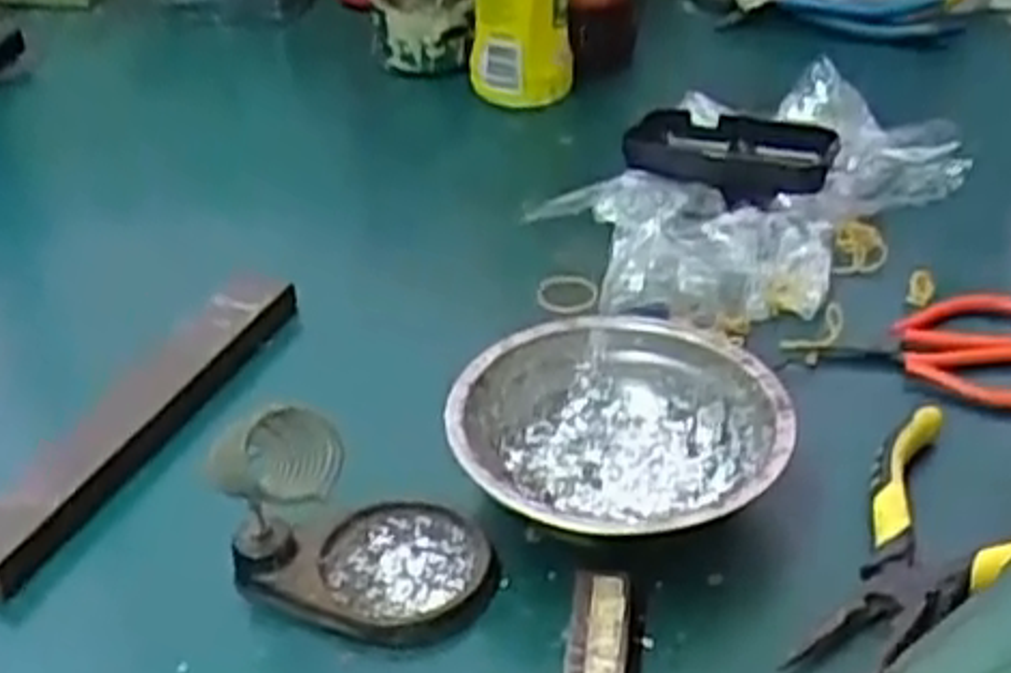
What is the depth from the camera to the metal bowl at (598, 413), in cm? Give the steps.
Edge pixels: (442, 422), (797, 422)
Physical size across the view ≈ 14.0 cm
Apparent size = 797 - 442 = 355 px
Focal length ≈ 1240 px
Distance from the camera = focal length · physical size / apparent size = 1240 · 14.0 / 355 = 48.9 cm
